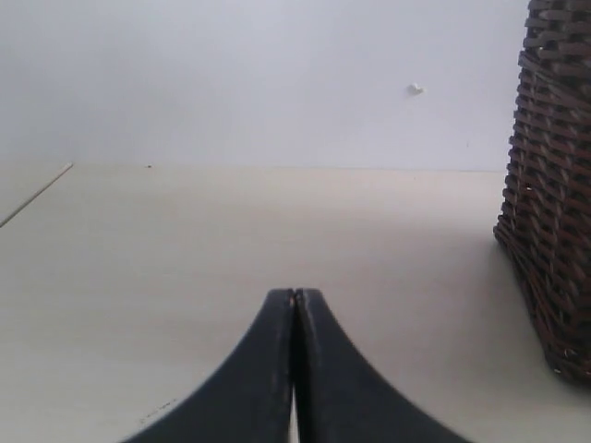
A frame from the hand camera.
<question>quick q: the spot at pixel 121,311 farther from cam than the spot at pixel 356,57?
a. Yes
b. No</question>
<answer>b</answer>
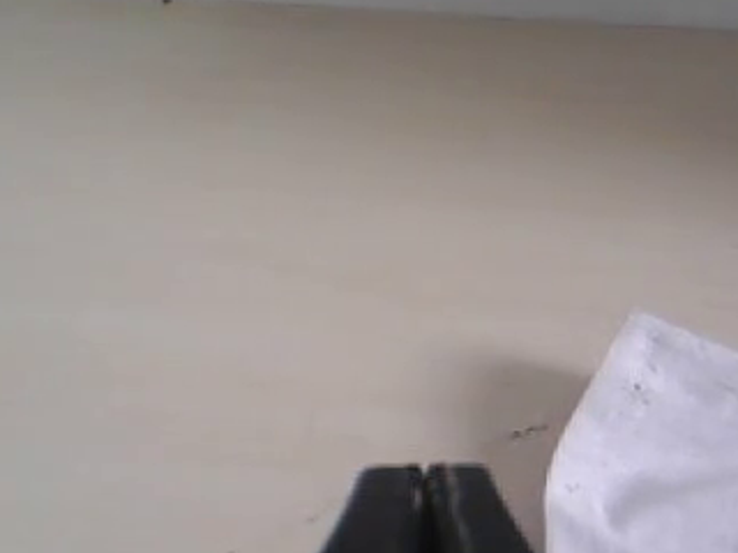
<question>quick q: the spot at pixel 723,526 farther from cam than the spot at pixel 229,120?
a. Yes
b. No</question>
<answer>b</answer>
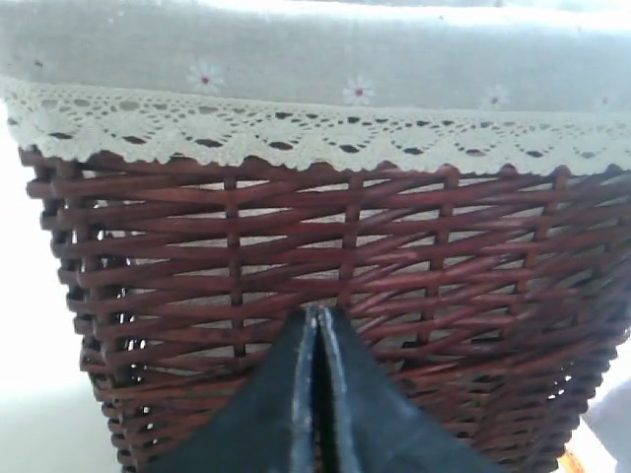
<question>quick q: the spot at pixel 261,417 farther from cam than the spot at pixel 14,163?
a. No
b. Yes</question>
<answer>a</answer>
